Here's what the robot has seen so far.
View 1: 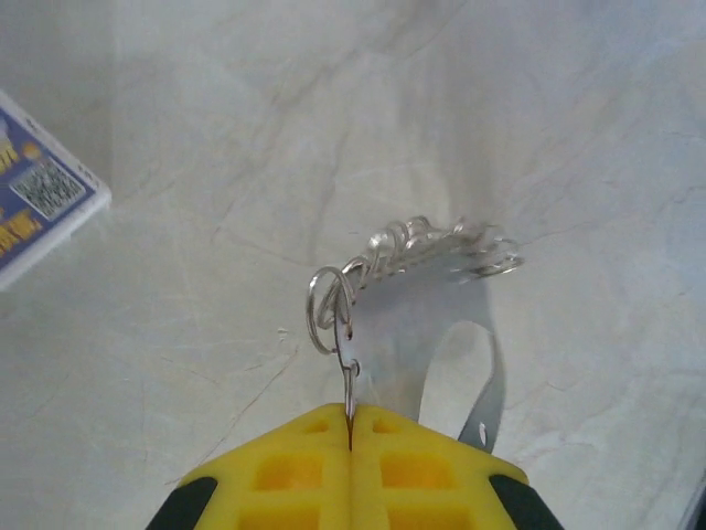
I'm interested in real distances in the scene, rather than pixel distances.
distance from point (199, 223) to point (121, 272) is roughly 32mm
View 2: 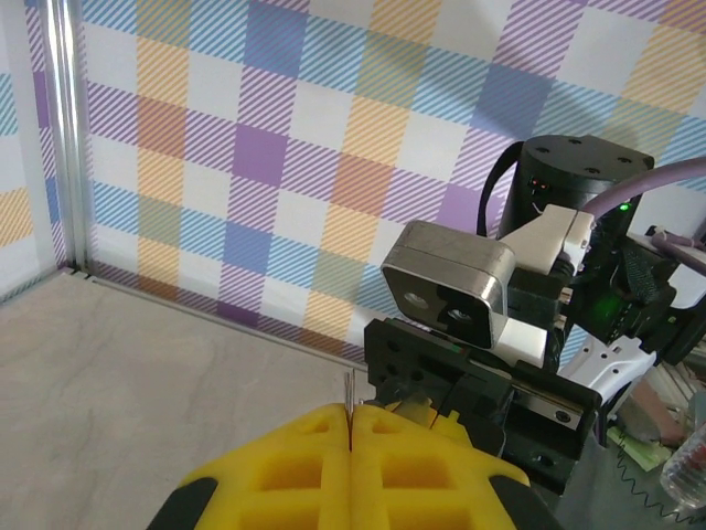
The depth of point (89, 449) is 527mm.
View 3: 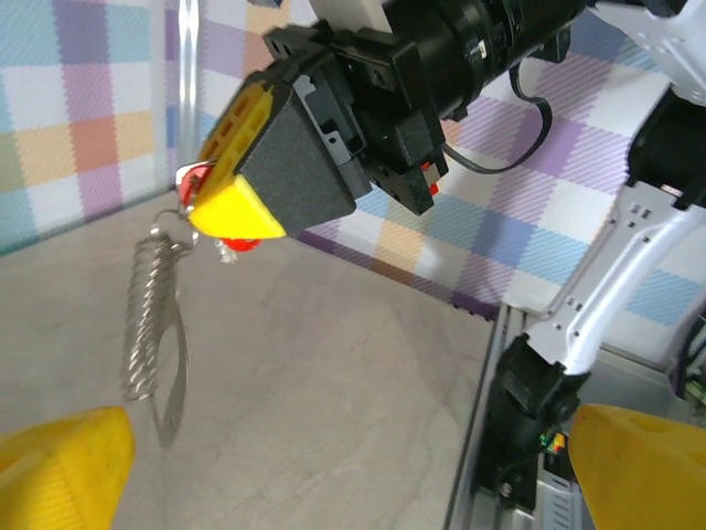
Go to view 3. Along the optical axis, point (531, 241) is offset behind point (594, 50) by 144mm.
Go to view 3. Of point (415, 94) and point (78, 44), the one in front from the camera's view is point (415, 94).
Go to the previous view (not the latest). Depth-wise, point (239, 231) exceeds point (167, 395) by 160mm.
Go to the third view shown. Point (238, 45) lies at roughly 818mm from the camera.
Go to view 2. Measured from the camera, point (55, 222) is 795mm away.
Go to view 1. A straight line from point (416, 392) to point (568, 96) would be 223mm long.
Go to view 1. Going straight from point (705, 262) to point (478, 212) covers 252mm.
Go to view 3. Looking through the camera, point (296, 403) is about 528mm away.
